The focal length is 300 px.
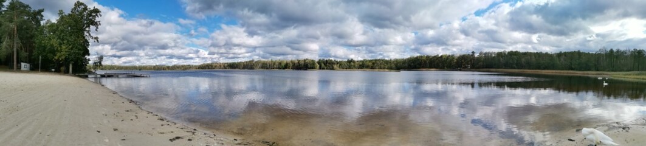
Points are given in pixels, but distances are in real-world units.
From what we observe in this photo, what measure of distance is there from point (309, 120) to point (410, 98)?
12.0 m

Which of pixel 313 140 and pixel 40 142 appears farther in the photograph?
pixel 313 140

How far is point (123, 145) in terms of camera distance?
6.61 m

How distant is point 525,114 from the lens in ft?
50.7

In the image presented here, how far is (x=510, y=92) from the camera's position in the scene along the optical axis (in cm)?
2862

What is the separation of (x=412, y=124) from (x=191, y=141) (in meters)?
8.71

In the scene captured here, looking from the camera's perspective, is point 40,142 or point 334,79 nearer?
point 40,142

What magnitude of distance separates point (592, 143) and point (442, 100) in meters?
14.1

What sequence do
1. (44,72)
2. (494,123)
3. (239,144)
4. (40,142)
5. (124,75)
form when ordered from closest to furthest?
(40,142) → (239,144) → (494,123) → (44,72) → (124,75)

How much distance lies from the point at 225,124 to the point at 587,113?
61.3ft

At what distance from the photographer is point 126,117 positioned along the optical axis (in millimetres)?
10961

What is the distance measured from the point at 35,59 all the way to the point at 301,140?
7218 centimetres

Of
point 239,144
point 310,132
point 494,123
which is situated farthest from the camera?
point 494,123

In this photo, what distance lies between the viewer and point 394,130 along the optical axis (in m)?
11.4

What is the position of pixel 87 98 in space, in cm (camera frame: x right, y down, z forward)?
(-1223, 134, 1545)

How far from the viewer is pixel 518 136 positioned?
34.6 feet

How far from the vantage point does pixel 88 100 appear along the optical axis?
48.9 feet

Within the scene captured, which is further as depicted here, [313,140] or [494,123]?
[494,123]

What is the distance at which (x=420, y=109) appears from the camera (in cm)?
1717

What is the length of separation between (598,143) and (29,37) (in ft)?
257

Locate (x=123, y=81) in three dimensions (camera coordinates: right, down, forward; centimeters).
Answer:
(-3322, 136, 4938)

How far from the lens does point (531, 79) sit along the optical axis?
196ft

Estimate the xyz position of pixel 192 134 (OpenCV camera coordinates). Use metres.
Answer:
(-3.96, 1.86, 9.05)
